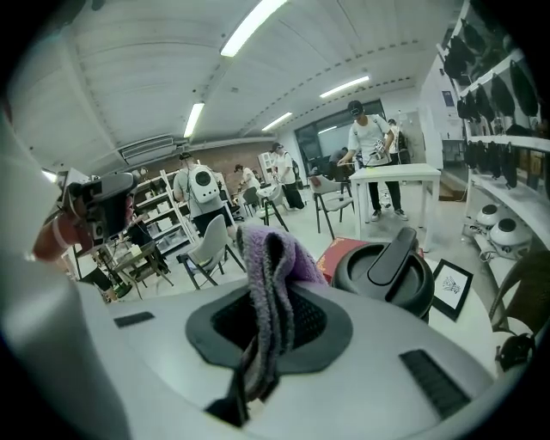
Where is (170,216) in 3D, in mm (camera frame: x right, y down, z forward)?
(-2802, 27, 2955)

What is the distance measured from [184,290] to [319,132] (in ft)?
19.81

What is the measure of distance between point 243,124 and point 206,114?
1.57m

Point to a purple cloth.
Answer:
[265,279]

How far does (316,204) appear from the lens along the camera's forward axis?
1580mm

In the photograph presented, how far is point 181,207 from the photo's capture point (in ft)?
10.04

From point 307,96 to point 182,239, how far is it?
5260mm

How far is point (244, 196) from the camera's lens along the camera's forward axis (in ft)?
11.34

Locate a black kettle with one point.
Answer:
(388, 271)

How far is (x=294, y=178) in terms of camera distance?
2.77 meters

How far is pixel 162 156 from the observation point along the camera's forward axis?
2865 millimetres

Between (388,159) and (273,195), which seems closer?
(388,159)

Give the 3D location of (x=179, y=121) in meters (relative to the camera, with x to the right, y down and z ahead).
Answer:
(-2.197, -2.167, 2.194)

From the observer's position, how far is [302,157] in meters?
5.30

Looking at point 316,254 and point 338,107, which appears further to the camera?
point 338,107

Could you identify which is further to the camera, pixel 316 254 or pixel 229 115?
pixel 229 115

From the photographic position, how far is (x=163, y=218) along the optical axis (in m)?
2.83

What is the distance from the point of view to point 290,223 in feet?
8.13

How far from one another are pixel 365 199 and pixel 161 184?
428.9cm
